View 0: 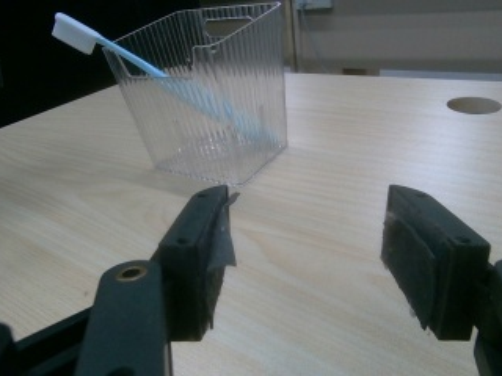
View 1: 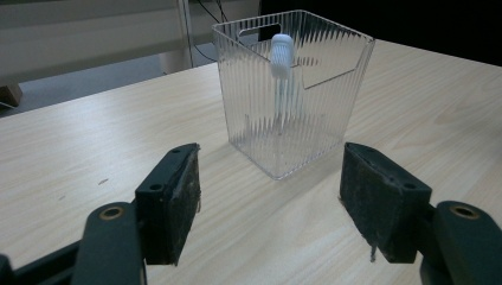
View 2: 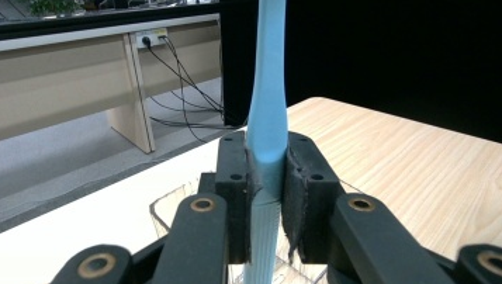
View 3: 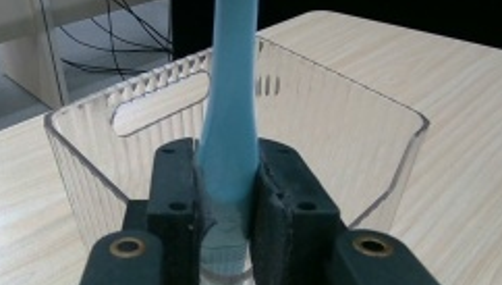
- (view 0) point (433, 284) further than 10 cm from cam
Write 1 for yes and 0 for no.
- 0
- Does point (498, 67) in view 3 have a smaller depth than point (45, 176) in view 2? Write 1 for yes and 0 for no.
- 1
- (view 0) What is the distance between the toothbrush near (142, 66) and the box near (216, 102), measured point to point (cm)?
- Approx. 7.5 cm.
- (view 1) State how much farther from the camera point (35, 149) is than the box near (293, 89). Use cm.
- Approx. 9.4 cm.
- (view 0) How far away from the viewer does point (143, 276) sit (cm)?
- Approx. 6.7 cm.
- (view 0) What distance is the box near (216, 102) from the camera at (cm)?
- Approx. 22.5 cm.
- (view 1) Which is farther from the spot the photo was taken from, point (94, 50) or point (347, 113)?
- Point (94, 50).
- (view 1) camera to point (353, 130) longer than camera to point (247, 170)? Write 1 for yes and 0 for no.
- 1
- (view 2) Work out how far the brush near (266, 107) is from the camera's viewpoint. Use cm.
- Approx. 8.8 cm.
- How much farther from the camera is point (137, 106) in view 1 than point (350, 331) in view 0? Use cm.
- 19.9 cm.
